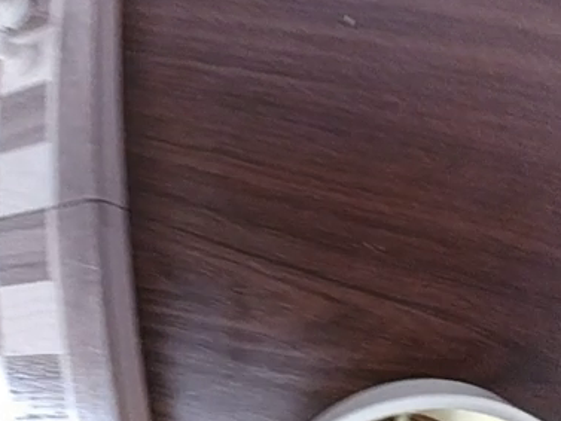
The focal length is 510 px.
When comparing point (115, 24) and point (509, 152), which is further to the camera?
point (115, 24)

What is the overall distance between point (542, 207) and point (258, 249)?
0.118 metres

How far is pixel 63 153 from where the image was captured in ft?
0.644

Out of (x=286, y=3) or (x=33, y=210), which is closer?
(x=33, y=210)

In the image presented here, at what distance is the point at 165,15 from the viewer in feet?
0.754

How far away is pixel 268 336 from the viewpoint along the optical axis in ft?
0.644

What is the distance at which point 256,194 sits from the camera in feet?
0.680

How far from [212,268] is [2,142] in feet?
0.366

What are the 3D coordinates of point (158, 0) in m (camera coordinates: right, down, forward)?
(-0.061, -0.104, 0.233)

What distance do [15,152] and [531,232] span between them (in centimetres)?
22.1

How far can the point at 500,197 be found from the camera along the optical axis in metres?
0.192

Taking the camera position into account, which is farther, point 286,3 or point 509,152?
point 286,3

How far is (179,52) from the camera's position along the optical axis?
22.5cm

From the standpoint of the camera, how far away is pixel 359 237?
19.8 cm

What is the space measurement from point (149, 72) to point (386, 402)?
174 mm

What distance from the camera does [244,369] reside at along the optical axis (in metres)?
0.195

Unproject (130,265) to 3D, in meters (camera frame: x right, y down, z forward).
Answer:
(-0.063, 0.023, 0.205)

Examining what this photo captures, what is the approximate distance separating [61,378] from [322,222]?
122mm

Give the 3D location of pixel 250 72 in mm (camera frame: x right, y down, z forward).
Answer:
(-13, -61, 218)

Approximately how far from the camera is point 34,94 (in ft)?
0.670

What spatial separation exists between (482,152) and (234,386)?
0.456 feet
